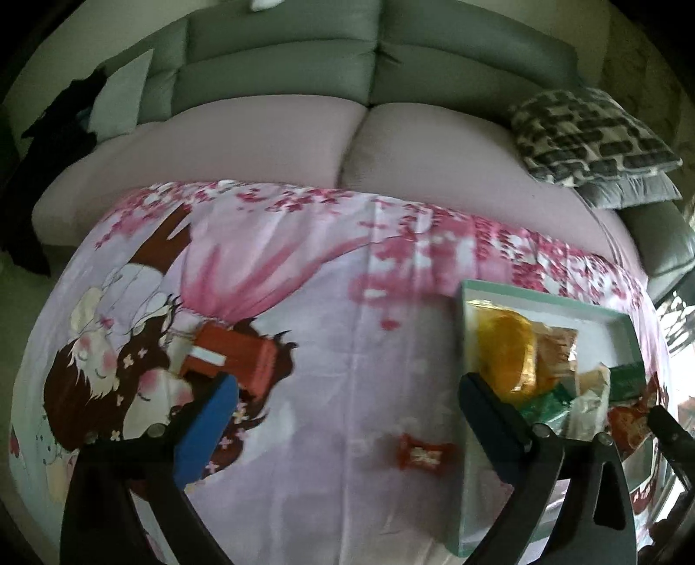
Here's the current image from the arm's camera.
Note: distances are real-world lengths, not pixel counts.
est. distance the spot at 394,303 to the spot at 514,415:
172 mm.
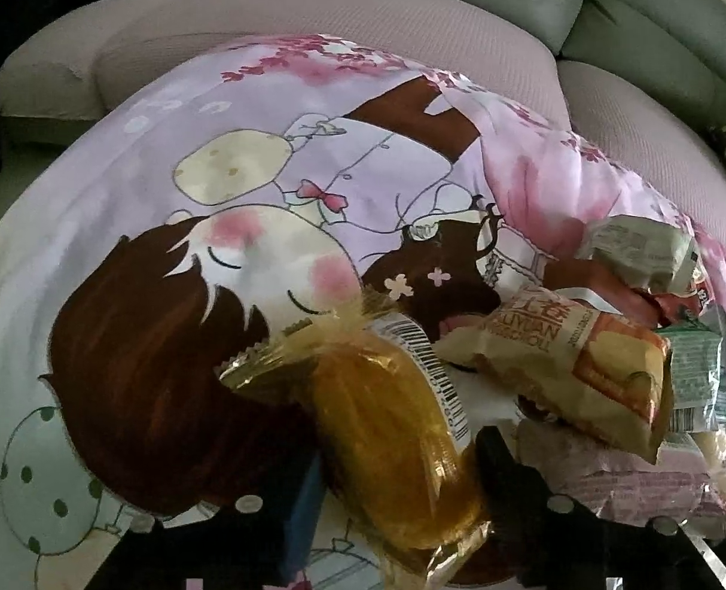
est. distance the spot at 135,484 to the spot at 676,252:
287 mm.
